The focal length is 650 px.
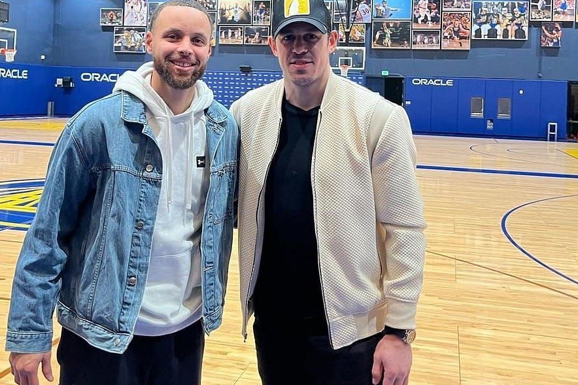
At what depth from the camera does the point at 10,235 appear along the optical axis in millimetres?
6591

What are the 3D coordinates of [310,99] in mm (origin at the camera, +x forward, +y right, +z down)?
(1977, 66, -282)

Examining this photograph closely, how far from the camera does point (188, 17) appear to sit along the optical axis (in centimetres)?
181

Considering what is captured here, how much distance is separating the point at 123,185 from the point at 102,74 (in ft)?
89.5

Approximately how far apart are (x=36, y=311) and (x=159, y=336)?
1.12ft

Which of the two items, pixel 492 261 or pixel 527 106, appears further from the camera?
pixel 527 106

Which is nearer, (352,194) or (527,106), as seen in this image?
(352,194)

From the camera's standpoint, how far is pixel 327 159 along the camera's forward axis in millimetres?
1897

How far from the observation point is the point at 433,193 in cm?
1068

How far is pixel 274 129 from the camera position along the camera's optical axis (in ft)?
6.41

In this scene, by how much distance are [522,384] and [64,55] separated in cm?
2780

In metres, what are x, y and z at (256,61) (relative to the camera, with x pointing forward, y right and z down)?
(26.58, -1.32, -5.33)

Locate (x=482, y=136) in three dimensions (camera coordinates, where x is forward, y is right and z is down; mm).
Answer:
(25451, 7429, -2161)

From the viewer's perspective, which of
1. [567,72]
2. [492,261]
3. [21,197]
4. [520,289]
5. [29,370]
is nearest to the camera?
[29,370]

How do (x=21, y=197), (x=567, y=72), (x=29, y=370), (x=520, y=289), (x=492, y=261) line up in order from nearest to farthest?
(x=29, y=370) → (x=520, y=289) → (x=492, y=261) → (x=21, y=197) → (x=567, y=72)

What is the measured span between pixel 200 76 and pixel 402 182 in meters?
0.65

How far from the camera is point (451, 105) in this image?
25334mm

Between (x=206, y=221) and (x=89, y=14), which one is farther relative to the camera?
(x=89, y=14)

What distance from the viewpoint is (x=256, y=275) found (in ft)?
6.67

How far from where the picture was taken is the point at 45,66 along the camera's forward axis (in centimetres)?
2753

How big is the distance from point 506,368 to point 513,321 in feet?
3.03

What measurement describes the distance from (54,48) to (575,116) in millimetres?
21364

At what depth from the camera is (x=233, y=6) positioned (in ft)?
87.6
